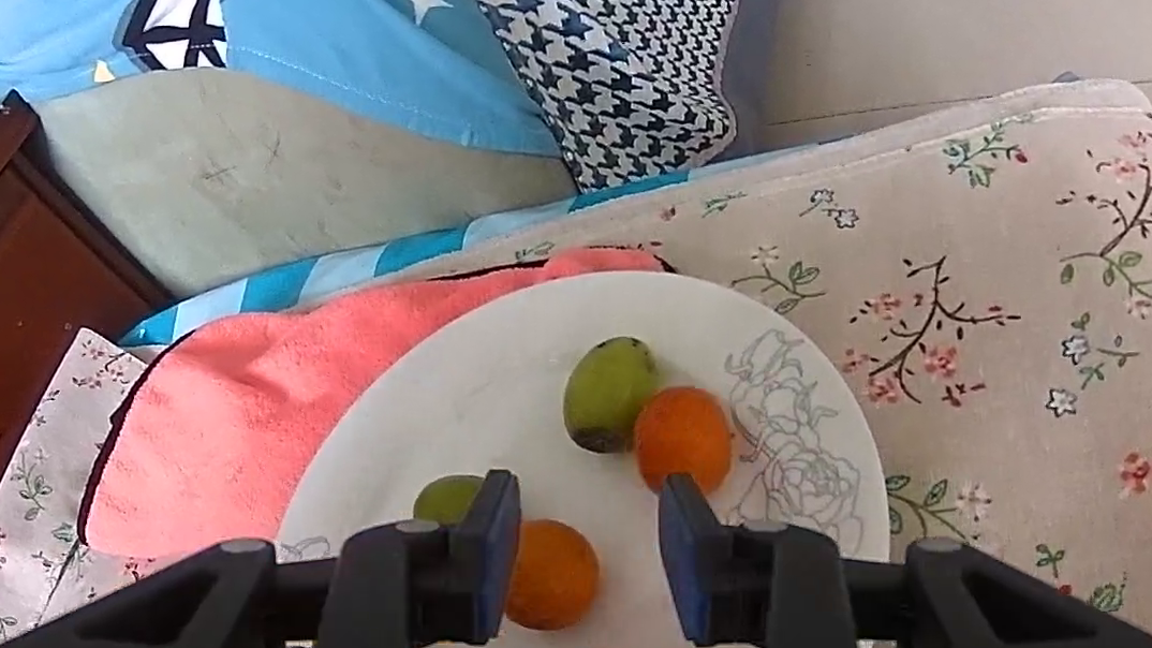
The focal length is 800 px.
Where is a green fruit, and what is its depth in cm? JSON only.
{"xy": [609, 393], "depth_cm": 23.7}
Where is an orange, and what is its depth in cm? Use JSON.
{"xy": [556, 575], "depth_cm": 20.3}
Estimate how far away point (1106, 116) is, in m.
0.250
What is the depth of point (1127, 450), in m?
0.179
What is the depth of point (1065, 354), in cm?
20.7
